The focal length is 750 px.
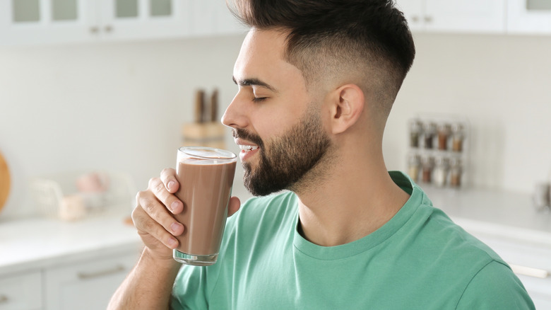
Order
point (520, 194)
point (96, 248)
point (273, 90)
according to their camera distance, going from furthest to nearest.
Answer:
point (520, 194) > point (96, 248) > point (273, 90)

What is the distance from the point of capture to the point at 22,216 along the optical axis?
312 centimetres

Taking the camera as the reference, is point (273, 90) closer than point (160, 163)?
Yes

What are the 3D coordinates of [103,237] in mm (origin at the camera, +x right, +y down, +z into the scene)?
(-651, 312, 2824)

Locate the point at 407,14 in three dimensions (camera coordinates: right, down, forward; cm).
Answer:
(53, -57, 302)

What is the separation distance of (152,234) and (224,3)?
198cm

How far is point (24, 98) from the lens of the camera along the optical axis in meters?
3.04

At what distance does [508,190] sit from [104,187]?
5.72 ft

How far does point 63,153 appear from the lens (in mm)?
3182

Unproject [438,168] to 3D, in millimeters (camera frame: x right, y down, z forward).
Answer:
(714, 60, 3270)

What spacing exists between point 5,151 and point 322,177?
80.2 inches

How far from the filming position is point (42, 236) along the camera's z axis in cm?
284

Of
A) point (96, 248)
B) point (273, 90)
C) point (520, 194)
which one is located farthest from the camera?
point (520, 194)

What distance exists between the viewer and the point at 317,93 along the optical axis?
1.34 metres

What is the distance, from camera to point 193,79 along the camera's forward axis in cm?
356

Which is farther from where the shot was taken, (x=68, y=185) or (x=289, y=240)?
(x=68, y=185)

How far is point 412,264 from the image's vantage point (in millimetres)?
1225

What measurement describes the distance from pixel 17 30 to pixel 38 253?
30.9 inches

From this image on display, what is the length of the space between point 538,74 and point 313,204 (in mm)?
2030

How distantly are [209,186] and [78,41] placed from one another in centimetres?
164

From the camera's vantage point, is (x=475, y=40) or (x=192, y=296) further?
(x=475, y=40)

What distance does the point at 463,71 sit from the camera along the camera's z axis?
3.29 m

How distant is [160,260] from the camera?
146cm
